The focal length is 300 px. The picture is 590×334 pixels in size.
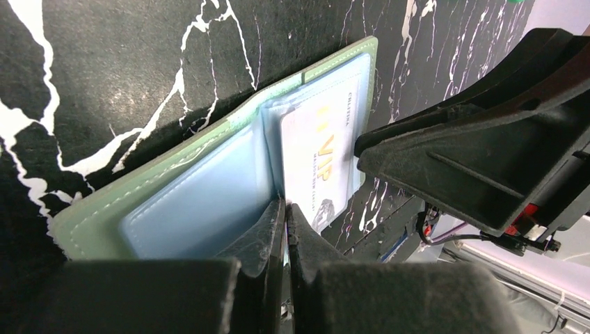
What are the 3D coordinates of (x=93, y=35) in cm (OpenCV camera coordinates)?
(-4.8, -3.3, 7.3)

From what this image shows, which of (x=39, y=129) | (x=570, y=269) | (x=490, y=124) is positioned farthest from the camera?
(x=570, y=269)

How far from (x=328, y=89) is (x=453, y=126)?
0.214 ft

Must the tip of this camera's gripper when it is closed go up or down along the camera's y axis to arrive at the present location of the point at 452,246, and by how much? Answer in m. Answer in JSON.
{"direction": "down", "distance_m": 0.179}

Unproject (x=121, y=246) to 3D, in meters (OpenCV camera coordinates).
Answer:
(-0.052, 0.024, 0.092)

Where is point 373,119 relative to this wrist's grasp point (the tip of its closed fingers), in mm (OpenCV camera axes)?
(60, -53, 57)

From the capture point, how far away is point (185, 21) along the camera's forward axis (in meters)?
0.089

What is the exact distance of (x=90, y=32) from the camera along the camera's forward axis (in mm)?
73

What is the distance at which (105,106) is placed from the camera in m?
0.081

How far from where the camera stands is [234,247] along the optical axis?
3.42 inches

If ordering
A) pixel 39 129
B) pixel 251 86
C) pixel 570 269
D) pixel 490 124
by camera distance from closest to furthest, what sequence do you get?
pixel 39 129 < pixel 251 86 < pixel 490 124 < pixel 570 269

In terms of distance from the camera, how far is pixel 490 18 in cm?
34.5

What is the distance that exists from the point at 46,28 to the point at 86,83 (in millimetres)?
14

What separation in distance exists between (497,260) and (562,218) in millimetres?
711

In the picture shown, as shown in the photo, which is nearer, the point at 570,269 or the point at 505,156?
the point at 505,156

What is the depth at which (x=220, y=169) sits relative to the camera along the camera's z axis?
0.363 feet

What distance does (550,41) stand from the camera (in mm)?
152

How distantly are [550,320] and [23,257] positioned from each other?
92.9 centimetres

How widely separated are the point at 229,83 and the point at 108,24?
4.2cm

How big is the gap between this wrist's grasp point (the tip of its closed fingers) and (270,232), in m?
0.050

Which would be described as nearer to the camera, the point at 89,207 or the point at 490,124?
the point at 89,207

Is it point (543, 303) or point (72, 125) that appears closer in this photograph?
point (72, 125)

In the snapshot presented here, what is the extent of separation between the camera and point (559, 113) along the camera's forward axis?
13.2cm

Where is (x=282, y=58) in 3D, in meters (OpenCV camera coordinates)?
(-0.003, -0.046, 0.124)

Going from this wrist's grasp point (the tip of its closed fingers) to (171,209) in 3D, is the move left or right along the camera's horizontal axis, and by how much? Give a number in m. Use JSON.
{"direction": "left", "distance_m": 0.037}

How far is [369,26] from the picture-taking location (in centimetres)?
16.3

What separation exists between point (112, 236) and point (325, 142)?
0.330 ft
